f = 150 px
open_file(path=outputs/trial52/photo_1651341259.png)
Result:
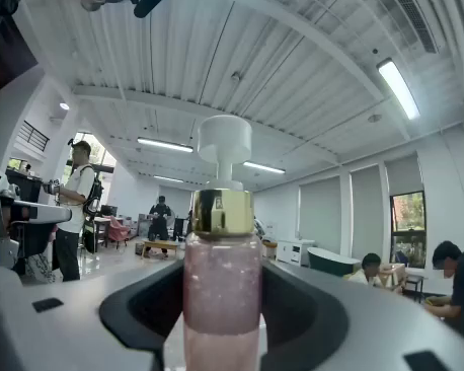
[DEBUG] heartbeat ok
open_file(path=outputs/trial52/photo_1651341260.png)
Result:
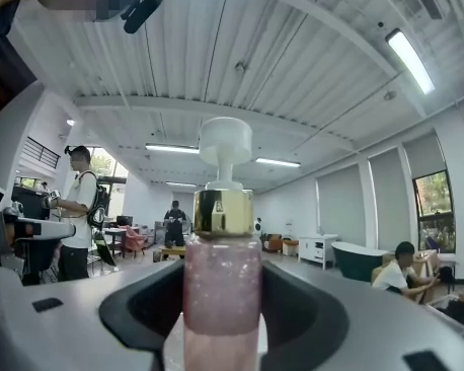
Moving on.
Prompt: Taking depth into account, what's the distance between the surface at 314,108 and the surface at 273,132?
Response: I'd say 91 centimetres.

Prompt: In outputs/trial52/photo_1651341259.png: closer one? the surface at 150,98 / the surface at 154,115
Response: The surface at 150,98.

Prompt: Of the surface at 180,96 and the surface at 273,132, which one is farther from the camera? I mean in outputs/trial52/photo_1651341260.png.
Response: Looks like the surface at 273,132.

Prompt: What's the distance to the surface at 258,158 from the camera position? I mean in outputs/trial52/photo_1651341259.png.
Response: I'd estimate 410 centimetres.

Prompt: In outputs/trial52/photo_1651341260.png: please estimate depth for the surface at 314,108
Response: 220 centimetres from the camera.

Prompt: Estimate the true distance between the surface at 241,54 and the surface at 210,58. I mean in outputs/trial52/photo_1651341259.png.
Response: My estimate is 36 centimetres.

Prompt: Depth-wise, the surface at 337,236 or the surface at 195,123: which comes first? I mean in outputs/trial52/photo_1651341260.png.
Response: Looks like the surface at 195,123.

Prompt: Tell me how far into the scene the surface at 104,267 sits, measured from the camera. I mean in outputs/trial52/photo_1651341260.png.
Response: About 228 centimetres from the camera.

